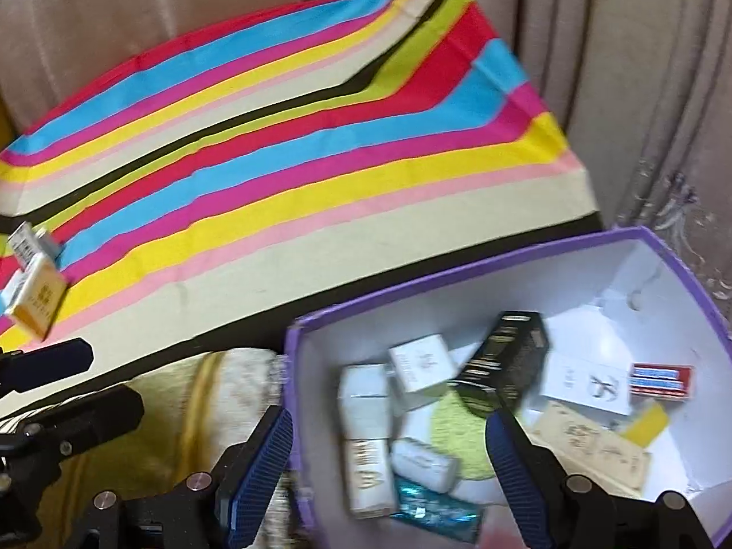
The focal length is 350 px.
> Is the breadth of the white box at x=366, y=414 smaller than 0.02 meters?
No.
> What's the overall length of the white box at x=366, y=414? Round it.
About 0.05 meters.
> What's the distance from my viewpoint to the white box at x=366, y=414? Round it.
About 0.24 meters.
